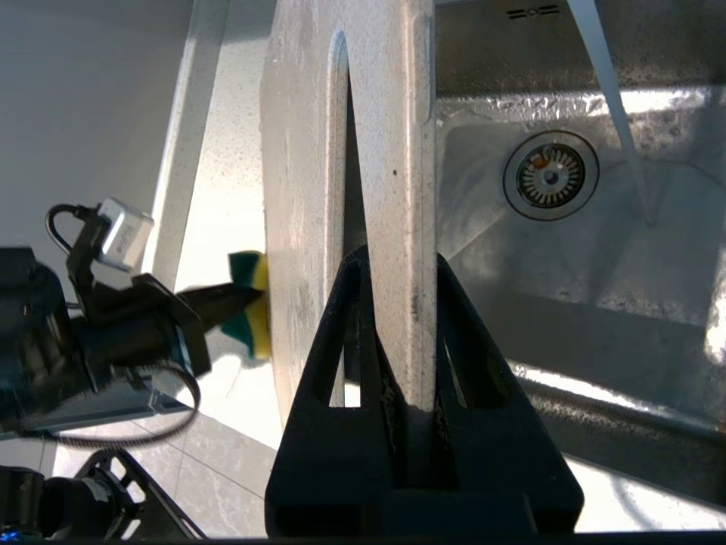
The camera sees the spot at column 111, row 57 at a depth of 58.0 cm.
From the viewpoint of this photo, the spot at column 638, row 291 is 56.7 cm away.
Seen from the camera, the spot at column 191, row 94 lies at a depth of 64.8 cm.
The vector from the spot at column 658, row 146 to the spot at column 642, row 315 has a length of 19.6 cm.
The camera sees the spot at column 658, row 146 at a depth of 57.5 cm.
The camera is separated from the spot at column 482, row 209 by 67.1 cm.
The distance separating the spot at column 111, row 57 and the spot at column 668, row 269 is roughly 69.7 cm.
